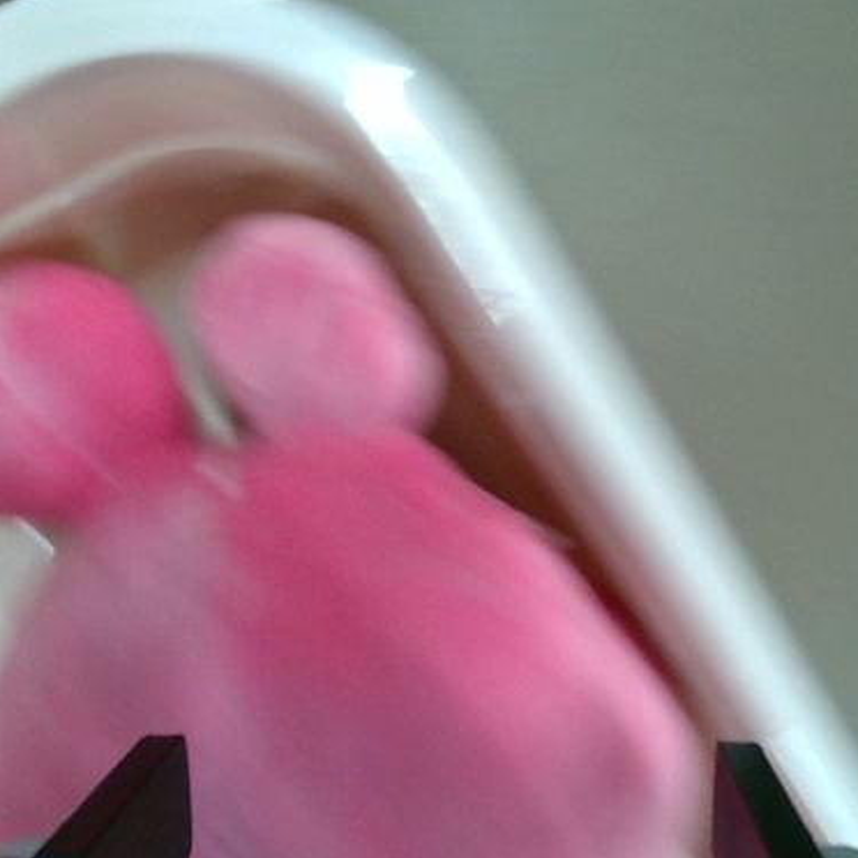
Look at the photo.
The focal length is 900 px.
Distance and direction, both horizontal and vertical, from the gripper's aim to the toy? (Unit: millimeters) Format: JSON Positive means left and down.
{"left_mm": 5, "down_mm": 15}
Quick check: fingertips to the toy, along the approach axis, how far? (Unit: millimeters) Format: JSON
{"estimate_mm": 26}
